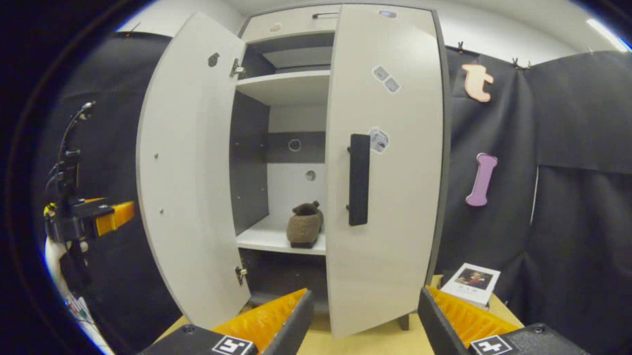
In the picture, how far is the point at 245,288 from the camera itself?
1.685ft

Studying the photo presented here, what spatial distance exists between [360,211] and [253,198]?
43.2 centimetres

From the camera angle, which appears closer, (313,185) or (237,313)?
(237,313)

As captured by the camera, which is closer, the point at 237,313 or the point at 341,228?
the point at 341,228

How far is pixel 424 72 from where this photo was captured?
1.204ft

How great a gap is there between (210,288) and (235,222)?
214 millimetres

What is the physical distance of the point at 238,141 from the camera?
0.56 m

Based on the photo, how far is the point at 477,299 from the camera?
1.455 ft

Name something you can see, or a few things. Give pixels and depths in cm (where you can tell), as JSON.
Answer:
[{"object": "grey shoe cabinet", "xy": [291, 23]}, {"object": "brown shoe", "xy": [305, 224], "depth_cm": 48.6}]

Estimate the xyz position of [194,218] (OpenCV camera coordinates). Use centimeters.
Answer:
(-24.2, 7.7, 37.3)

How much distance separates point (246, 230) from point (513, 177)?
49.20 inches

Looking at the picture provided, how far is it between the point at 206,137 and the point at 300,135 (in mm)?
399

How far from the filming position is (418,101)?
0.37m

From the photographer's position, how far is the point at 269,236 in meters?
0.57

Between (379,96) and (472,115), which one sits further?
(472,115)

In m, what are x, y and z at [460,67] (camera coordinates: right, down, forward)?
(0.712, -0.720, 0.851)

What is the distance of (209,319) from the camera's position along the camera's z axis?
33.0 centimetres

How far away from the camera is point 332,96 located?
31.7 centimetres
